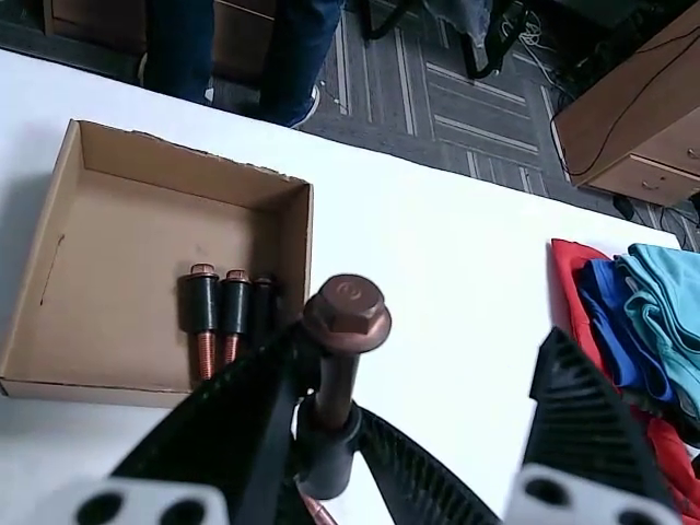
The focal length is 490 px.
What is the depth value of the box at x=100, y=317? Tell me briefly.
Close to 312 mm.
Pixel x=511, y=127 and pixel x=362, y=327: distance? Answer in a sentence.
They're about 2003 mm apart.
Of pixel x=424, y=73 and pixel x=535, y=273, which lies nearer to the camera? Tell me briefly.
Pixel x=535, y=273.
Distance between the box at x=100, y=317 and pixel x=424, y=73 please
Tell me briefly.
Roughly 1742 mm in a straight line.
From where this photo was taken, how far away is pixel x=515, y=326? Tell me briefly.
Somewhere near 471 mm.
